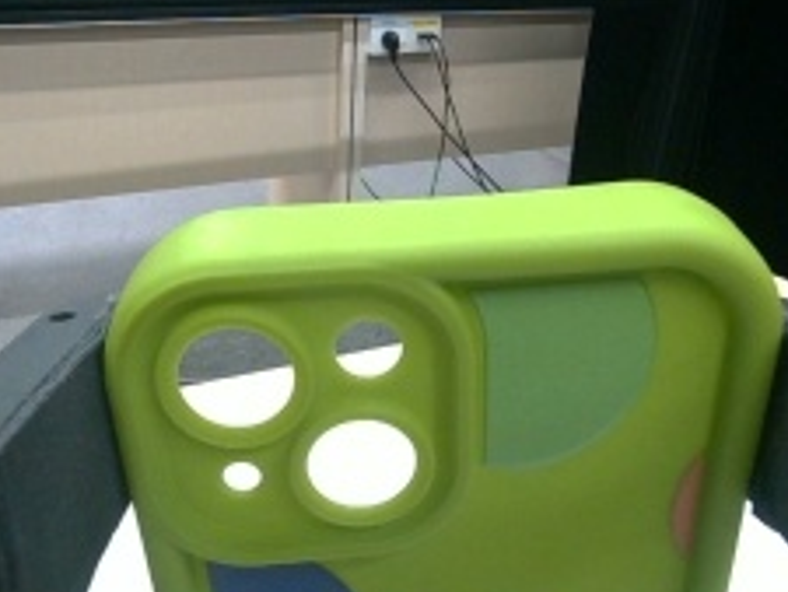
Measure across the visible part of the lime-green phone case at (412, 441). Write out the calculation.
Actual size ≈ 7.4 cm
Opposite edges: (120, 441), (754, 441)
Apparent size = 754 - 120 = 634 px
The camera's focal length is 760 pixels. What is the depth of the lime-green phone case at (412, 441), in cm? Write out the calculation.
Depth = focal length * actual size / apparent size = 760 * 7.4 / 634 = 8.9 cm
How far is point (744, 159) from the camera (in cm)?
137.2
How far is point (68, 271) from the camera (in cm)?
202.5
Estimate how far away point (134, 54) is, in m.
1.510
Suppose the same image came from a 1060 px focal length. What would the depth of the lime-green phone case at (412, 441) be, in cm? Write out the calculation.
Depth = focal length * actual size / apparent size = 1060 * 7.4 / 634 = 12.4 cm
